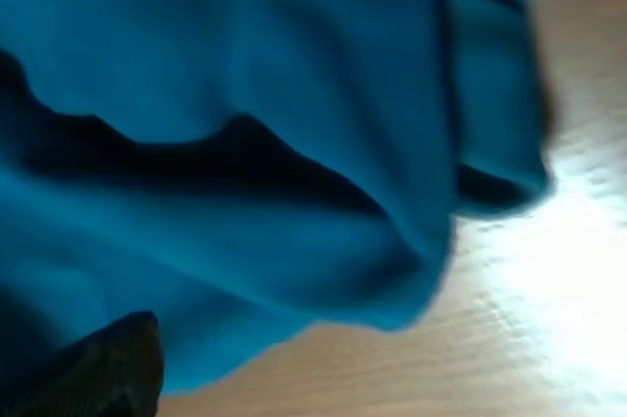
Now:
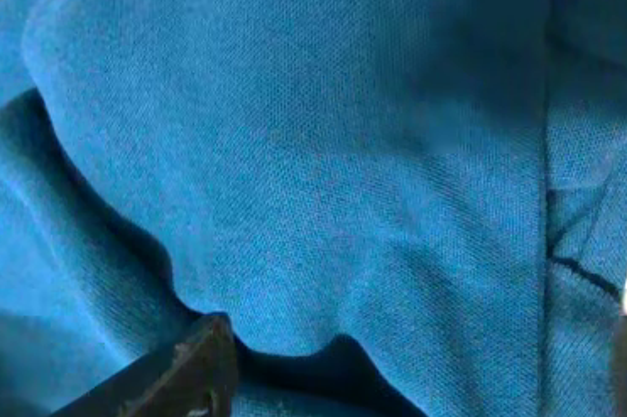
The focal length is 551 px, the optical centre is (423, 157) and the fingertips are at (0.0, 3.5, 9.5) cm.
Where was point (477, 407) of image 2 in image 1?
[386, 150]
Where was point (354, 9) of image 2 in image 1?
out of view
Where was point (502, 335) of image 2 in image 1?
[401, 72]
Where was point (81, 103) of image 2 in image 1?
out of view
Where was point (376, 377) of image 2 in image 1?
[280, 147]
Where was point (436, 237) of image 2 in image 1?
out of view
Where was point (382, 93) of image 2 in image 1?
out of view
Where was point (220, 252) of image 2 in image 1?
[73, 42]
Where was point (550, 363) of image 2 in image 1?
[460, 93]
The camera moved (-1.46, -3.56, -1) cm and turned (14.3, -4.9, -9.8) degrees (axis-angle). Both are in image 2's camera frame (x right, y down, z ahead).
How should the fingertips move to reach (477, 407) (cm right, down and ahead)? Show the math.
Same point in image 1: (386, 150)
Lens distortion: small
Corrected for the turn = (386, 150) rotated by (-14.3, 4.9, 9.8) degrees = (423, 287)
Parallax in y = 287 - 407 = -120 px
Pixels from centre = 287 - 157 = 130 px
Depth = (focal length * move down - pixels from centre * move ahead) / parallax = (551 * (-3.56) - 130 * (-1)) / (-120) = (-1961.56 - (-130)) / (-120) = -1831.56 / (-120) = 15.3 cm
Right of the camera = (x - centre x) * depth / focal length = (477 - 423) * 15.3 / 551 = 1.5 cm
Down from the camera = (y - centre y) * depth / focal length = (407 - 157) * 15.3 / 551 = 6.9 cm
From the fingertips = (right, down, depth) - fingertips = (1.5, 6.9, 15.3) - (0.0, 3.5, 9.5) = (1.5, 3.4, 5.8) cm
Would closing now pinch that exact spot? no
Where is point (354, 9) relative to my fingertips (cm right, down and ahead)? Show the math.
Same point in image 1: out of view, so can't triangulate
Estimated depth: about 13.4 cm
Right of the camera = (x - centre x) * depth / focal length = (354 - 423) * 13.4 / 551 = -1.7 cm
Down from the camera = (y - centre y) * depth / focal length = (9 - 157) * 13.4 / 551 = -3.6 cm
From the fingertips = (right, down, depth) - fingertips = (-1.7, -3.6, 13.4) - (0.0, 3.5, 9.5) = (-1.7, -7.1, 3.9) cm
Would closing now pinch that exact spot? no
